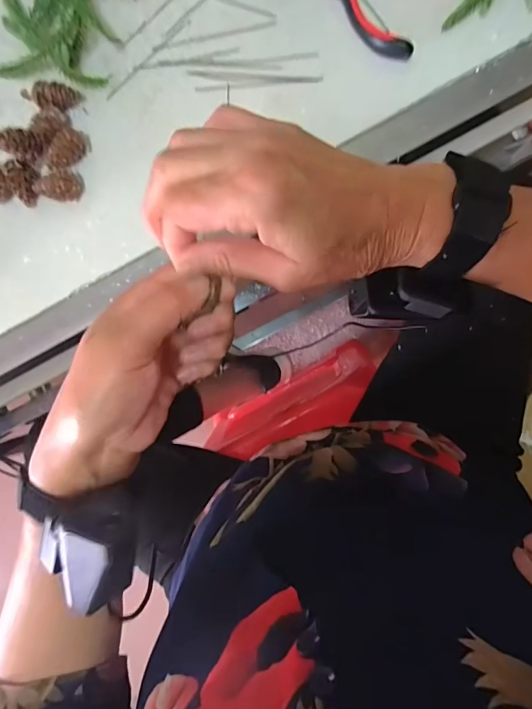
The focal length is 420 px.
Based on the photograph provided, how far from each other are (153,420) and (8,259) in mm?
226

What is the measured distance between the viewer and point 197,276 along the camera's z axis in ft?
0.73

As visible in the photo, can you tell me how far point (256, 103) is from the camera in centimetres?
33.5

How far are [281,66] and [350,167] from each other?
0.20 meters

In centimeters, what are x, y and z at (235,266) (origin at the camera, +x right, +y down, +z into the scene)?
(-1.5, -4.3, 21.0)

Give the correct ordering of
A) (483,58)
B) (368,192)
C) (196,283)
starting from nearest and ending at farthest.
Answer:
(368,192) < (196,283) < (483,58)

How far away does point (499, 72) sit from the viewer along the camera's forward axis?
0.32 m

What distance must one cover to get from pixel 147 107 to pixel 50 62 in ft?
0.26

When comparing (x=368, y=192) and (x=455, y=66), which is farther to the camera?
(x=455, y=66)

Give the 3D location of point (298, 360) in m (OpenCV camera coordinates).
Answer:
(0.085, 0.015, 1.088)

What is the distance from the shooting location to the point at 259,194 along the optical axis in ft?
0.58

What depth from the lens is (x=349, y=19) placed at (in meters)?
0.32

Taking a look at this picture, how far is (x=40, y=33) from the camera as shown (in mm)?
329

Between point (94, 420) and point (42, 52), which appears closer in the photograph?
point (94, 420)

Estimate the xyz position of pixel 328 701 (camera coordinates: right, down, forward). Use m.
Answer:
(0.025, 0.141, 0.170)

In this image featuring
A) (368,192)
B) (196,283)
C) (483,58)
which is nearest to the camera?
(368,192)

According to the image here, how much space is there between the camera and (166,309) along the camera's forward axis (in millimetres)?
212

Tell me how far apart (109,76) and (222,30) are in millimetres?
99

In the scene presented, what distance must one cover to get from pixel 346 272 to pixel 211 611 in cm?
23.1

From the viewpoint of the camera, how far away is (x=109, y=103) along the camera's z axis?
349 millimetres

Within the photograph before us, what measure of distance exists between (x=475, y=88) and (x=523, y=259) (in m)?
0.20

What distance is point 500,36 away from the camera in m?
0.32

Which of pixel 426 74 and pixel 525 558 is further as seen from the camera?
pixel 426 74
